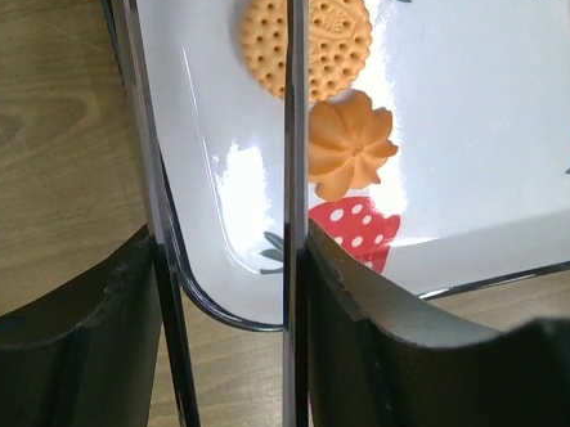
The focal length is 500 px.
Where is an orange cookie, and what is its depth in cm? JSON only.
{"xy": [350, 147], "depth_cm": 19.7}
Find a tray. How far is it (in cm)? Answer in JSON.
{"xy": [496, 73], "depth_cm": 20.5}
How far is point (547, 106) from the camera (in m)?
0.212
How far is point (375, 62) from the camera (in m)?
0.198
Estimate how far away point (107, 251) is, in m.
0.222
